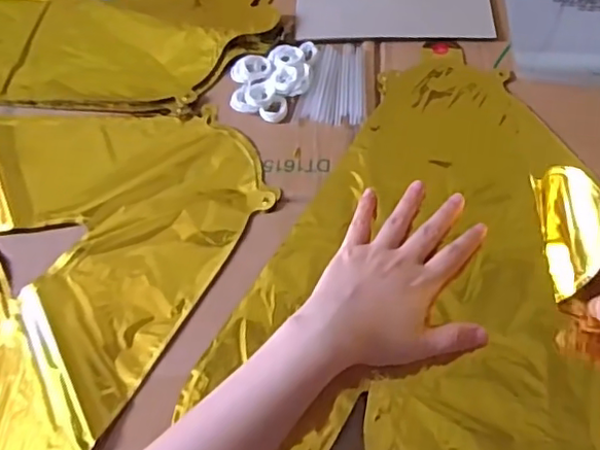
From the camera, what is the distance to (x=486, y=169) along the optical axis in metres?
0.485

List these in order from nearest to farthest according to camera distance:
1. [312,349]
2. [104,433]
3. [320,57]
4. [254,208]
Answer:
[312,349]
[104,433]
[254,208]
[320,57]

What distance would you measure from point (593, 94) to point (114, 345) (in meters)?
0.446

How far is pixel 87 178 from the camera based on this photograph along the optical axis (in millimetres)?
530

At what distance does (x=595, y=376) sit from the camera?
0.408m

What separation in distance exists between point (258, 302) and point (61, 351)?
132mm

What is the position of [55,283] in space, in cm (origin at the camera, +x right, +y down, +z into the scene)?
(-17.0, 3.7, 49.8)

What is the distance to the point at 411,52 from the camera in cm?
55.6

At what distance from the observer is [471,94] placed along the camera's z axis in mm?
520

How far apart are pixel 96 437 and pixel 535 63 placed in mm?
458

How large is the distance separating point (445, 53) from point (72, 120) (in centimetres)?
33.7

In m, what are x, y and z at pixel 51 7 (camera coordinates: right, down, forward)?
(-0.237, -0.219, 0.633)

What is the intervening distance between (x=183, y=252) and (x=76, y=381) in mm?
104

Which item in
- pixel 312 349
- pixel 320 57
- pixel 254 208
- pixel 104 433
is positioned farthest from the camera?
pixel 320 57

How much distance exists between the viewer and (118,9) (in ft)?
2.040

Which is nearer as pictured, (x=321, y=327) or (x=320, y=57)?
(x=321, y=327)

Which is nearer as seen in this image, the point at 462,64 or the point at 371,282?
the point at 371,282

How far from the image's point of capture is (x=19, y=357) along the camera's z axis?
0.477 metres

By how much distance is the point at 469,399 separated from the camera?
41.7cm

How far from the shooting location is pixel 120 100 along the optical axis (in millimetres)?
570

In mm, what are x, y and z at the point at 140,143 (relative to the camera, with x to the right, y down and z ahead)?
(-128, -73, 543)

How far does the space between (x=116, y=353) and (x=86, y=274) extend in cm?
6.8

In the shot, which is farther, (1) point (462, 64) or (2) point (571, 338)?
(1) point (462, 64)
